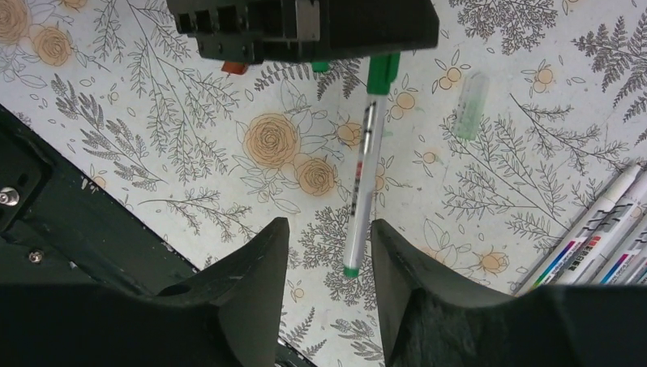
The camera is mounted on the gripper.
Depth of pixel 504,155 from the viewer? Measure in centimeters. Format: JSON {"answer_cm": 24.0}
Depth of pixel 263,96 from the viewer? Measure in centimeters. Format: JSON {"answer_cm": 24.9}
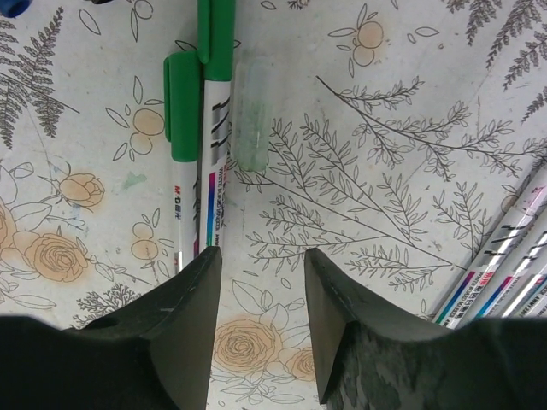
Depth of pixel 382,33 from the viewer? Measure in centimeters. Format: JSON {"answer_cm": 14.3}
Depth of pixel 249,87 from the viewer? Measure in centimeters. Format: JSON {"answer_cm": 14.3}
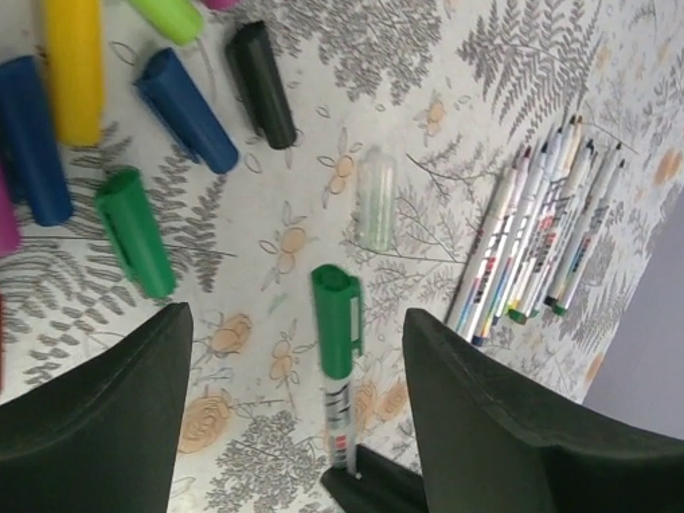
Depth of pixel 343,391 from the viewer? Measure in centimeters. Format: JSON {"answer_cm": 18.9}
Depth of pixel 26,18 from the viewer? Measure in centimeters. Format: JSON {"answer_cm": 13.0}
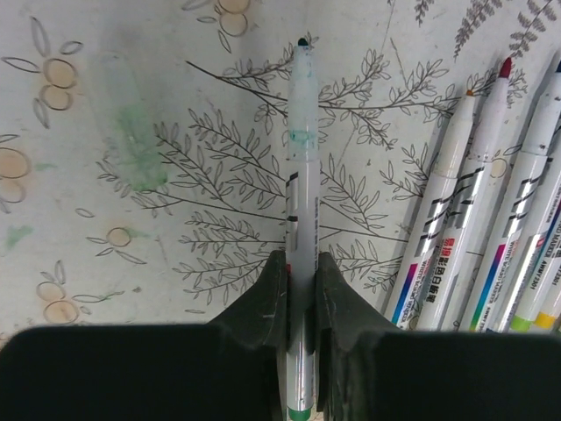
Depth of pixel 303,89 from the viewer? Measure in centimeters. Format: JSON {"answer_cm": 12.6}
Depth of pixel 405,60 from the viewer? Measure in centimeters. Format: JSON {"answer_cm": 13.0}
